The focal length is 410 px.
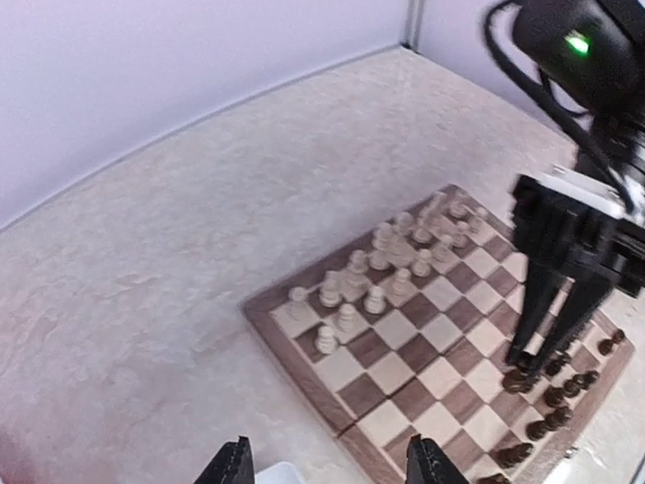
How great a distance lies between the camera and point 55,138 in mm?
470

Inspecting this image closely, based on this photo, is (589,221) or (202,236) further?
(202,236)

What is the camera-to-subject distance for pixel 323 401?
1.012ft

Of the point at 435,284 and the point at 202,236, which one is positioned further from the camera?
the point at 202,236

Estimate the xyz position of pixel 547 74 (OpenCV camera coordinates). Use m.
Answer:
(0.125, -0.094, 0.194)

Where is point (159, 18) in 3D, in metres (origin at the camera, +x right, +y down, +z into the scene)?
(-0.219, -0.302, 0.471)

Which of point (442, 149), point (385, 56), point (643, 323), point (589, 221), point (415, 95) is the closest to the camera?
point (589, 221)

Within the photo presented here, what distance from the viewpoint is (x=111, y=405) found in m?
0.320

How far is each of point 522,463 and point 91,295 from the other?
44.4 cm

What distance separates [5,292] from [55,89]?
0.262 m

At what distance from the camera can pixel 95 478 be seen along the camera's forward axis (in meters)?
0.275

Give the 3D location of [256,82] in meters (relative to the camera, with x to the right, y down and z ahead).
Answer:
(-0.111, -0.269, 0.656)

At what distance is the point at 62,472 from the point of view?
0.274 metres

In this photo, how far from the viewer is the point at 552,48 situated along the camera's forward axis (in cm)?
17.5

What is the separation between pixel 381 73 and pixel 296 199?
35.9 centimetres

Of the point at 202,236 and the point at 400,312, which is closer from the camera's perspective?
the point at 400,312

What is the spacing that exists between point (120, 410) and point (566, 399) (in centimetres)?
39.8

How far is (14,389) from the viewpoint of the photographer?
0.317 m

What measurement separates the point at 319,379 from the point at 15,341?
33.1cm

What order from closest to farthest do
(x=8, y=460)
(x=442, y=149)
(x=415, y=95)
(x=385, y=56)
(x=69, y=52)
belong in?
(x=8, y=460) < (x=69, y=52) < (x=442, y=149) < (x=415, y=95) < (x=385, y=56)

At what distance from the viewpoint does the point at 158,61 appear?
0.513 meters

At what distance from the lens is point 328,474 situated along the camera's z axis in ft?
0.965

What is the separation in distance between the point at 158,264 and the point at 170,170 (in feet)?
0.512
